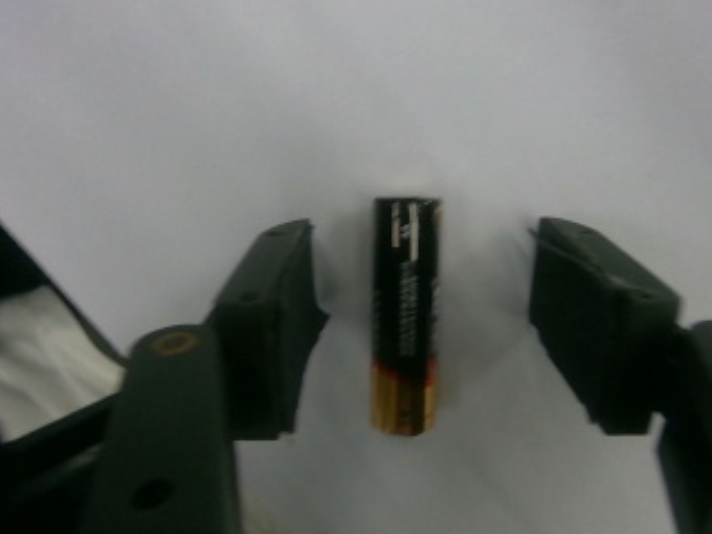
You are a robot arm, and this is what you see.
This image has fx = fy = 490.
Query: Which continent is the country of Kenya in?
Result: Africa
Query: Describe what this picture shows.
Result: A black and copper-coloured battery lies on a plain pale surface between the two open dark fingers of a gripper.
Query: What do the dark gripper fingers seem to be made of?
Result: Black plastic or rubber
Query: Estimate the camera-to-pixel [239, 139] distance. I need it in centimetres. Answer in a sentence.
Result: That's 11.2 centimeters.
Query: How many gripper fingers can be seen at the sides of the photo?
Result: There are two gripper fingers.
